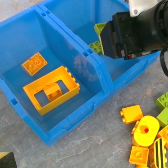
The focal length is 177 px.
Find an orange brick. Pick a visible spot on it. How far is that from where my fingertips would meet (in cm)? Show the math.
Where the fingertips would meet: at (101, 161), depth ≈ 9.4 cm
Orange brick: at (33, 63), depth ≈ 40.7 cm
Forward = object depth - fingertip depth = 40.7 - 9.4 = 31.3 cm
Right of the fingertips ≈ -15.3 cm
Down from the fingertips ≈ -11.0 cm
Distance = √(forward² + right² + down²) = √(31.3² + (-15.3)² + (-11.0)²) = 36.5 cm
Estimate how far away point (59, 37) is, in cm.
35.0
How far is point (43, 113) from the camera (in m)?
0.367
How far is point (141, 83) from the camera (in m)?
0.421
